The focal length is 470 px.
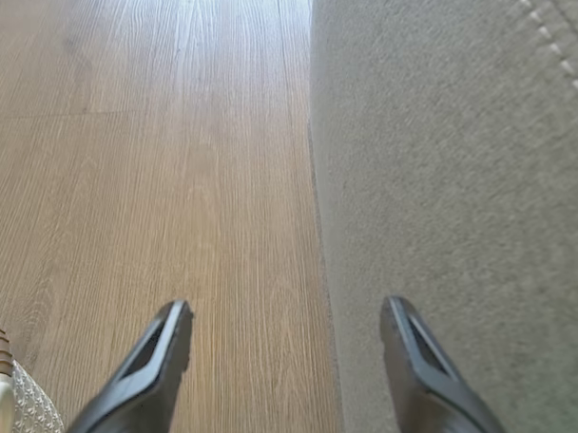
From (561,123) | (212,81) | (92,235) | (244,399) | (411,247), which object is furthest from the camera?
(212,81)

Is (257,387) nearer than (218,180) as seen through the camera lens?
Yes

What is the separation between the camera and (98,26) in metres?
0.72

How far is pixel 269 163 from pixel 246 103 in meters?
0.11

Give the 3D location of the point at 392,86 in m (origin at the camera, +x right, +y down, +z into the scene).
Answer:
(0.039, -0.049, 0.181)

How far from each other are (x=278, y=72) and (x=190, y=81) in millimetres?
117

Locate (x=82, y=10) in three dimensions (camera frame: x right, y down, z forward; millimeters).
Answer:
(-328, -327, 748)

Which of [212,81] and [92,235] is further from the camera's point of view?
[212,81]

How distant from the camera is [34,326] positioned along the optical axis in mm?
425

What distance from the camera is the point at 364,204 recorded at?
0.20 metres

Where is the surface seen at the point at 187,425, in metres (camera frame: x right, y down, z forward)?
(-0.082, 0.169, 0.371)

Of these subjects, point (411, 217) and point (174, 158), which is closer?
point (411, 217)

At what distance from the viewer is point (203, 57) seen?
65.9cm

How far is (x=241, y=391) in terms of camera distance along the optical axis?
38.7 cm

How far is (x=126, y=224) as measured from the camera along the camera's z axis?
0.49 m

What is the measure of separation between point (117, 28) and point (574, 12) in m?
0.73

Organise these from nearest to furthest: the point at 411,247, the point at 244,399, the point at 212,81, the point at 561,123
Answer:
the point at 561,123, the point at 411,247, the point at 244,399, the point at 212,81

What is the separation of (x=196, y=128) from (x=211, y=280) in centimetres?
21.4

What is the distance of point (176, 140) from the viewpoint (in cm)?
56.5

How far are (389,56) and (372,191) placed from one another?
54mm

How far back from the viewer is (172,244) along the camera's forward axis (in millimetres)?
477

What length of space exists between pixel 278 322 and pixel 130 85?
0.40m

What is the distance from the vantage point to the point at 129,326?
425 millimetres
